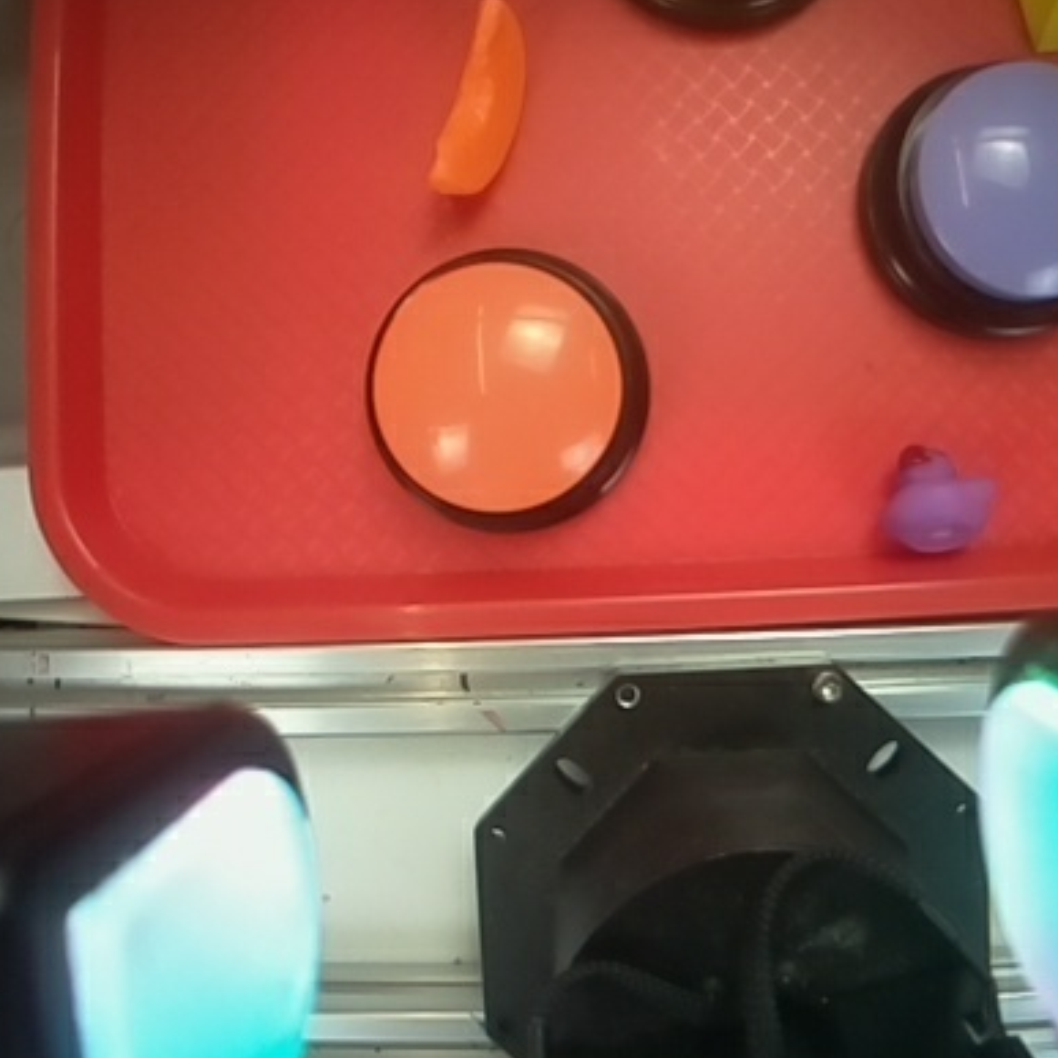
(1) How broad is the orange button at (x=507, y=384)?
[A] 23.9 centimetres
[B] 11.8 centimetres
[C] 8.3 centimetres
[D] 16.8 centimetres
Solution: C
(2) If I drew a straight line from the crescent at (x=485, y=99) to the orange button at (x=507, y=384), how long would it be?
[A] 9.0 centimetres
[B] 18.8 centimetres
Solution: A
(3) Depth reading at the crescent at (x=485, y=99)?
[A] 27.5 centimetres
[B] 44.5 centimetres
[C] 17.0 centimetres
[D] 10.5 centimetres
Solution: A
